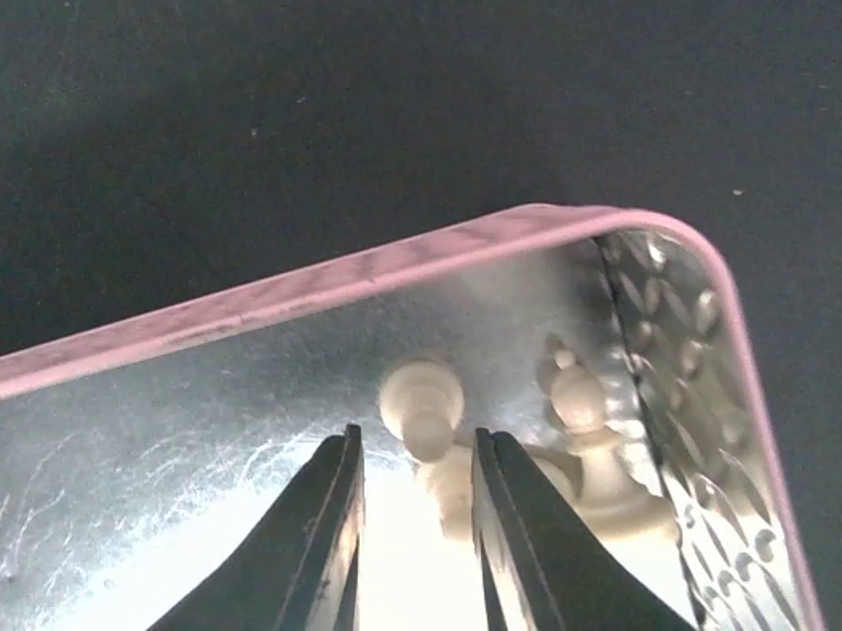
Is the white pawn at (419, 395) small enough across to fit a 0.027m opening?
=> yes
